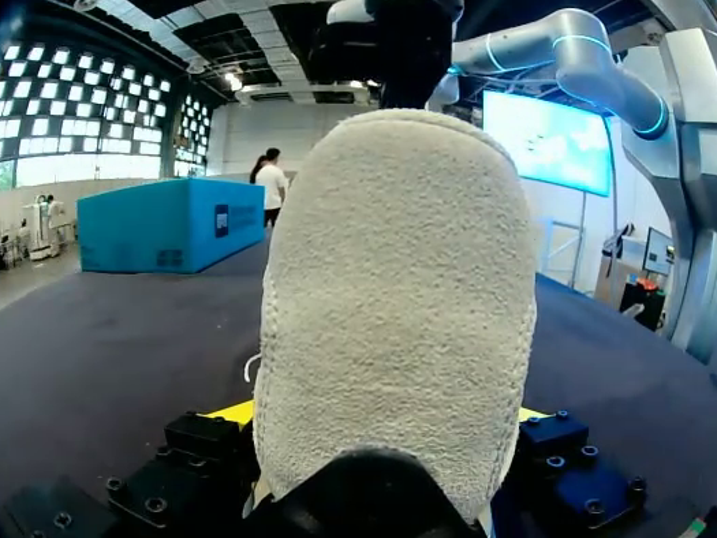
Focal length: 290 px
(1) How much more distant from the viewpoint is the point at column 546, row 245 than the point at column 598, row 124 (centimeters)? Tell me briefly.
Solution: Roughly 151 cm.
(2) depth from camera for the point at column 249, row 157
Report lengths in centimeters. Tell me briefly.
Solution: 609 cm, roughly.
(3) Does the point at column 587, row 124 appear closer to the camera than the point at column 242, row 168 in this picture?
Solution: Yes.
